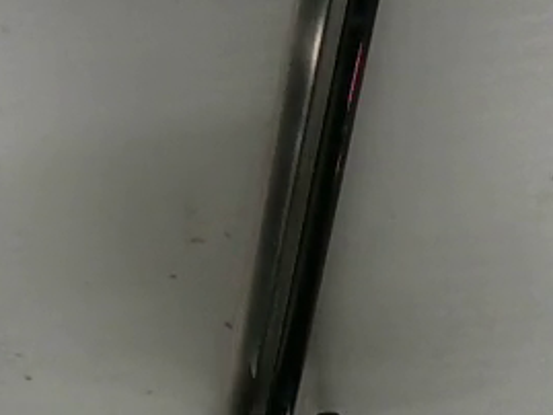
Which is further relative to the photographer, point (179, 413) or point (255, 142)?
point (179, 413)

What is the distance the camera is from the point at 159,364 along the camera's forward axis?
15.0 centimetres

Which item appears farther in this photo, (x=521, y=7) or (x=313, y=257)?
(x=313, y=257)

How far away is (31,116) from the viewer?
0.434 ft

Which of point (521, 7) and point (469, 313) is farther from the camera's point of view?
point (469, 313)

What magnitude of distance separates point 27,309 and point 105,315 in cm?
1.5

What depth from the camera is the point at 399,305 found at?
0.444 feet

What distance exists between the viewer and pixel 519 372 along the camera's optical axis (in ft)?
0.449

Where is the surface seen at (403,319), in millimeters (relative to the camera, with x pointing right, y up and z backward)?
(22, -19, -136)

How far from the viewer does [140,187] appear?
134 mm

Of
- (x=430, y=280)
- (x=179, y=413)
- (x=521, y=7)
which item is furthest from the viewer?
(x=179, y=413)

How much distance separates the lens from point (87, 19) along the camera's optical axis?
0.406 ft

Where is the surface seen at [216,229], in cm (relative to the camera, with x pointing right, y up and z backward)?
(-1.0, -0.4, -13.5)

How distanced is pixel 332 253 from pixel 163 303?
3.2 cm

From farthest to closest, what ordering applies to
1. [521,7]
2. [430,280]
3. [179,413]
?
[179,413] → [430,280] → [521,7]

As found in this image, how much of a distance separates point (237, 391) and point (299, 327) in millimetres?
20

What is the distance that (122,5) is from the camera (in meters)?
0.122

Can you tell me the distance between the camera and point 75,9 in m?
0.123

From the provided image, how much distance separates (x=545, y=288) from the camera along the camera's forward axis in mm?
129

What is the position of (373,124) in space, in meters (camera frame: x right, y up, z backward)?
(0.014, 0.012, -0.123)

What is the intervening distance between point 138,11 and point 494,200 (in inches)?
2.33

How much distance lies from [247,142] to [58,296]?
48mm

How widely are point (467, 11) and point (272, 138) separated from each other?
34 mm
